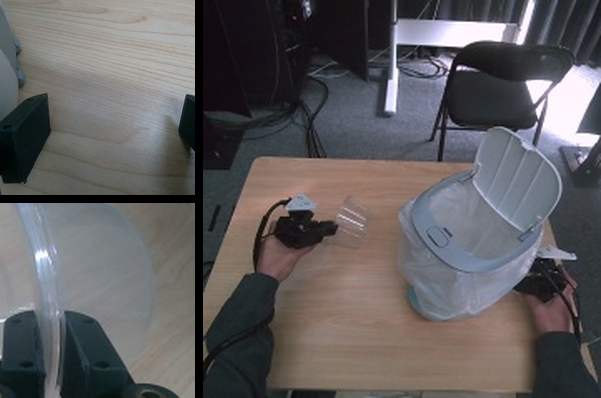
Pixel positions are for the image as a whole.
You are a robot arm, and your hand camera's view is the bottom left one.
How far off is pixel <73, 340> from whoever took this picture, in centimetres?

That's 9.2cm.

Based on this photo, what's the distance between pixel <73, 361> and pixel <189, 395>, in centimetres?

It's about 14.3cm.

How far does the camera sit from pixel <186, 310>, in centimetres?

Roughly 25.6cm from the viewpoint.

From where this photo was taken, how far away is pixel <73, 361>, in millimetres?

Close to 89mm.

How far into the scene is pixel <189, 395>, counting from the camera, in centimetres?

Estimated at 21.4cm.

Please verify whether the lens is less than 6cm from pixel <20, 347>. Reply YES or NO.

NO.

